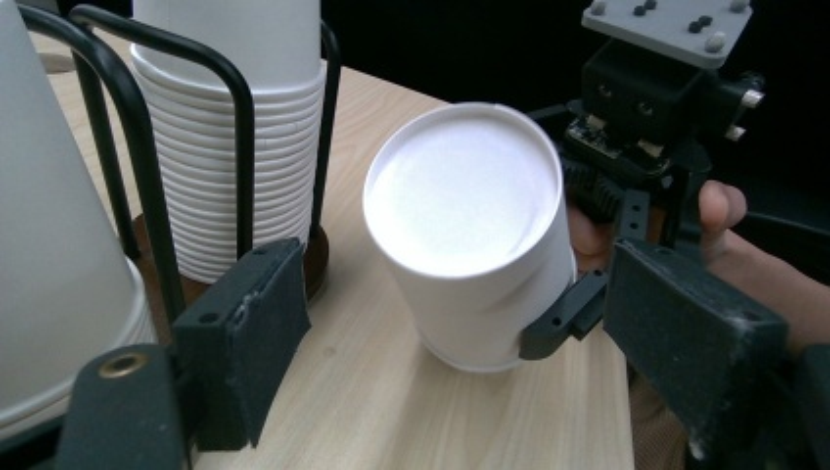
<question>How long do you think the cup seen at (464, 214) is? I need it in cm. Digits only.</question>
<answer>7.5</answer>
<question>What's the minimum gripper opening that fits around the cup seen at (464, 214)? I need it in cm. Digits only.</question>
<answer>4.8</answer>
